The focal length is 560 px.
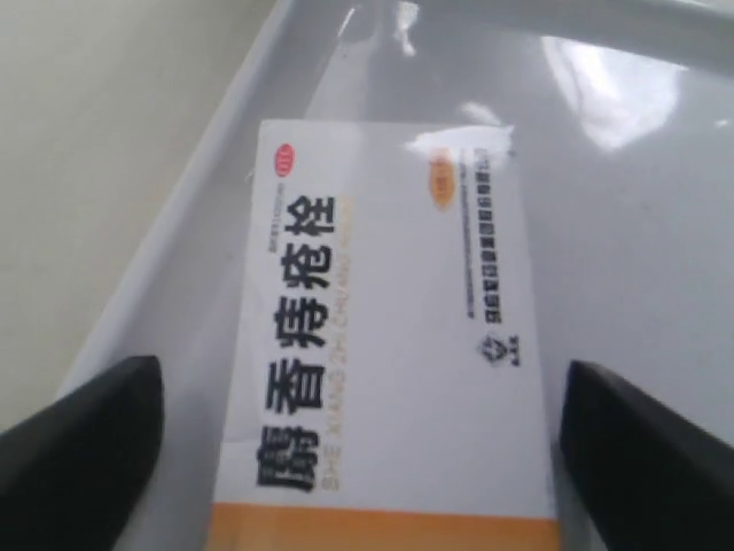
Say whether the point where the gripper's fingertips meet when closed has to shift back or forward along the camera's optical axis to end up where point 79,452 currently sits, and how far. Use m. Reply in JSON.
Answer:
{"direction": "back", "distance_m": 0.032}

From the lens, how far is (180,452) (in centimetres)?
12.2

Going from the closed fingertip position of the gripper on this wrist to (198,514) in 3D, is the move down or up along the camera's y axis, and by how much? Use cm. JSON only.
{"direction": "down", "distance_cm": 2.3}

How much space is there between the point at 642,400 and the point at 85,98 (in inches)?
6.34

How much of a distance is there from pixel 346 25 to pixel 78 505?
5.70 inches

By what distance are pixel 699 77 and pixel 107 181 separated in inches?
6.72

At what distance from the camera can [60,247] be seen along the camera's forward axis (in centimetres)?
14.5

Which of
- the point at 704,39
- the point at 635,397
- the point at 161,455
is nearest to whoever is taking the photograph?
the point at 635,397

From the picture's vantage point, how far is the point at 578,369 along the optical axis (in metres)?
0.114

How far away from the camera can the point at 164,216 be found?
14.8cm

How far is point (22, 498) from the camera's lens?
0.073 metres

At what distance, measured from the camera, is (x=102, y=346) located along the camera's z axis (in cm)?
13.3

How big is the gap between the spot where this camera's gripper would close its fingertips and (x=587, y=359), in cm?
5.2

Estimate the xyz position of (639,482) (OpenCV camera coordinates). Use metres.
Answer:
(0.045, 0.038, 0.093)

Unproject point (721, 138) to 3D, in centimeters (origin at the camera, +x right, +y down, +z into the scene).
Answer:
(9.9, -3.1, 15.8)

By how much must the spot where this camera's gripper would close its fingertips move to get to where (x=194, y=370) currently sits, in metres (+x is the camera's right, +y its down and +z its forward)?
(-0.041, -0.004, 0.010)

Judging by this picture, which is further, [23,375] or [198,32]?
[198,32]

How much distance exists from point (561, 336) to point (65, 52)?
16.3 cm

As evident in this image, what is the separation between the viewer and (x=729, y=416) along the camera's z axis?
127 millimetres

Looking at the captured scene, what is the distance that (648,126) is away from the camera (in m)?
0.159

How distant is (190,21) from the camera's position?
177 mm

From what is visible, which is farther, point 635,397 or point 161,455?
point 161,455

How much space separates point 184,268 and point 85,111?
0.197 feet

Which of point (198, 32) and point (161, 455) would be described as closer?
point (161, 455)

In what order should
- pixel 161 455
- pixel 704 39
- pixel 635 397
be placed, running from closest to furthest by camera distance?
1. pixel 635 397
2. pixel 161 455
3. pixel 704 39

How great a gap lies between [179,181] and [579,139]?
0.110 metres

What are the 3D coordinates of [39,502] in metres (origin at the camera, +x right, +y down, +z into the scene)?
(-0.044, 0.034, 0.077)
